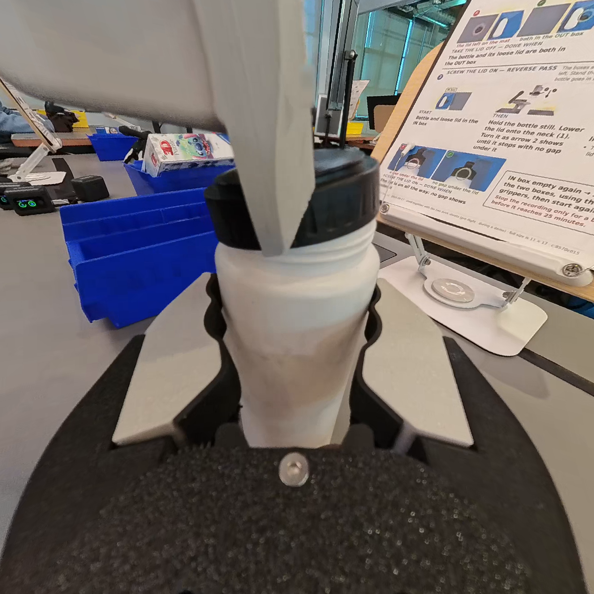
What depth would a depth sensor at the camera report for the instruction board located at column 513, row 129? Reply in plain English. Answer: About 26.3 cm from the camera.
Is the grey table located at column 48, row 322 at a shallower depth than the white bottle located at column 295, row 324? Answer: No.
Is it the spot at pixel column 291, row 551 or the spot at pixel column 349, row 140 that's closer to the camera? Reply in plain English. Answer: Closer: the spot at pixel column 291, row 551
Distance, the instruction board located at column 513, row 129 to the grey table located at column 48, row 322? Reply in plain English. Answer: About 58.9 cm, straight-line.
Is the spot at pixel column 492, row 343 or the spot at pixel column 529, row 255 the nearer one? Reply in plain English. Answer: It's the spot at pixel column 529, row 255.
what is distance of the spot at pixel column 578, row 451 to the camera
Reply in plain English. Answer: Roughly 22.1 cm.
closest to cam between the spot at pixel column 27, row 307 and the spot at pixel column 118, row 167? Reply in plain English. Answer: The spot at pixel column 27, row 307 is the nearer one.
